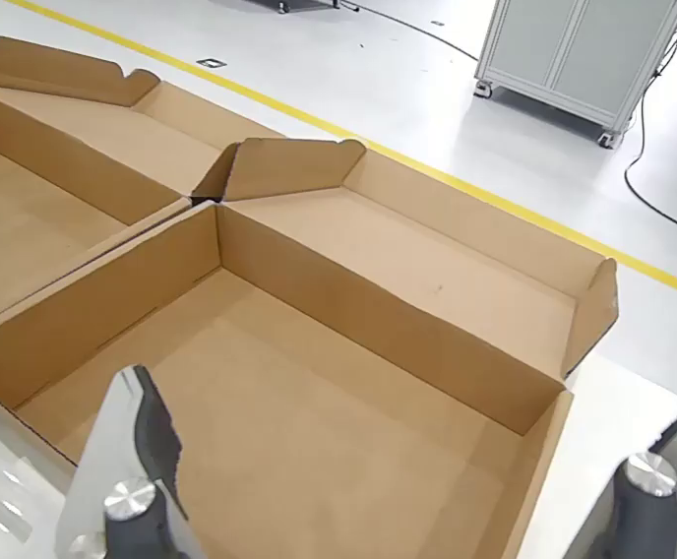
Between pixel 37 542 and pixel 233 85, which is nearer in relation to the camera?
pixel 37 542

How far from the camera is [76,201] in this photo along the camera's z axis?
0.51 m

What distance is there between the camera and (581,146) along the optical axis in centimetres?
230.7

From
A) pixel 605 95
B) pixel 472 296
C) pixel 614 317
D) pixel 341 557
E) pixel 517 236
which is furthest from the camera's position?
pixel 605 95

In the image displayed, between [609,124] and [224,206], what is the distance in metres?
2.32

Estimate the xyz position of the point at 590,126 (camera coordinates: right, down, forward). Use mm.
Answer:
(1382, -864, 2519)

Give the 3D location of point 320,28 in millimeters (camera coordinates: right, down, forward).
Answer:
(-118, -1603, 3228)

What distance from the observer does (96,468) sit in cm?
9.5

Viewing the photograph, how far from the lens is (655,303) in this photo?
1385 mm

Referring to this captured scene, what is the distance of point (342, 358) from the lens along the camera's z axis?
0.39 meters

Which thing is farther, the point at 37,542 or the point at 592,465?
the point at 592,465

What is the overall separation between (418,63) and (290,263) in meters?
2.90

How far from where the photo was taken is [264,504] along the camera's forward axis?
11.65 inches

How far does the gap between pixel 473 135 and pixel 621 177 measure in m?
0.73

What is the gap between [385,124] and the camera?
2.22 metres

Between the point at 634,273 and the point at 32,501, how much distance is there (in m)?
1.71

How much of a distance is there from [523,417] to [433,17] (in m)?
4.24

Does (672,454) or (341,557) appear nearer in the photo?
(672,454)

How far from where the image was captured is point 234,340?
1.306 feet

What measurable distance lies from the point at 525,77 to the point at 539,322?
7.561 feet

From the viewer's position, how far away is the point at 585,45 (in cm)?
206.7

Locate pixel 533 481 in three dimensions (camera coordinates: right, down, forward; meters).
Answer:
(0.111, 0.117, 0.249)

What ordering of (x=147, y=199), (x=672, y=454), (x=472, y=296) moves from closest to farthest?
(x=672, y=454) → (x=472, y=296) → (x=147, y=199)
